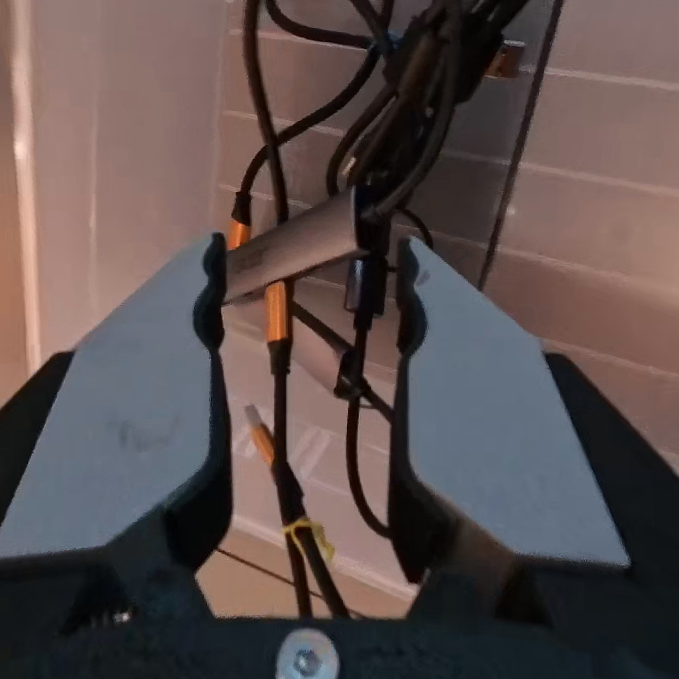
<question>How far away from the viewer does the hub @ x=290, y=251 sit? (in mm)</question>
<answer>171</answer>
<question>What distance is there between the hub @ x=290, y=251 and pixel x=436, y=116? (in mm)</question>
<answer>60</answer>
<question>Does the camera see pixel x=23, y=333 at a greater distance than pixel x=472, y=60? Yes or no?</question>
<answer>Yes</answer>
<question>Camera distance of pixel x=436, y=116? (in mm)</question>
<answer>152</answer>
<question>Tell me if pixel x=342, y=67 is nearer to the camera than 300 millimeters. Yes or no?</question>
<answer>Yes</answer>
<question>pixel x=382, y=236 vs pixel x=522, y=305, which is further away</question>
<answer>pixel x=522, y=305</answer>
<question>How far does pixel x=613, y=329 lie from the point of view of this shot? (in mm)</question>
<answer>221</answer>
